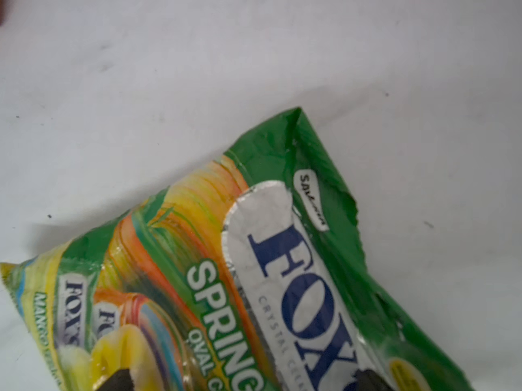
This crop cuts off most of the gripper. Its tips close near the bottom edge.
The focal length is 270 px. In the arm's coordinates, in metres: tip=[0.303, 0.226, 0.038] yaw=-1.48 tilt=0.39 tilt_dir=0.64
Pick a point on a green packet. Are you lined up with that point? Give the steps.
Green packet: at (221, 292)
Where the gripper would land: (245, 388)
Offset right in the image ≈ -0.008 m
Offset up in the image ≈ 0.033 m
Image right, in the arm's axes = (cos(yaw), sin(yaw)) = (cos(-1.48), sin(-1.48)) = (0.091, -0.996)
Image up, in the arm's axes = (-sin(yaw), cos(yaw)) = (0.996, 0.091)
Move = offset right × image right + offset up × image up = -0.008 × (0.091, -0.996) + 0.033 × (0.996, 0.091) = (0.032, 0.011) m
New position = tip + move = (0.303, 0.226) + (0.032, 0.011) = (0.335, 0.237) m
Length of the move = √(0.032² + 0.011²) = 0.034 m
Lined up (within 0.02 m)? 0.034 ≥ 0.02, so no
